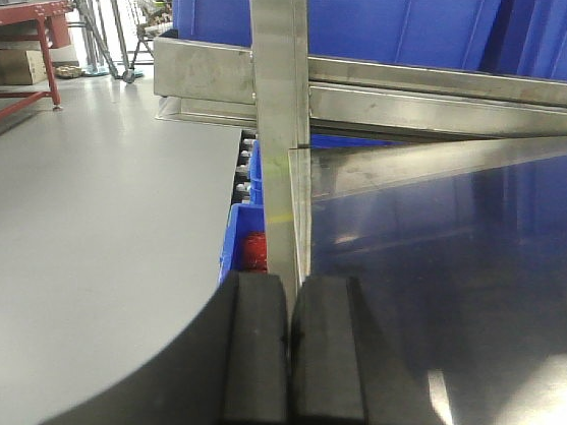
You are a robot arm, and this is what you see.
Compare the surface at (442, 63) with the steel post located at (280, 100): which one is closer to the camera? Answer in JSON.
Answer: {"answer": "steel post located at (280, 100)"}
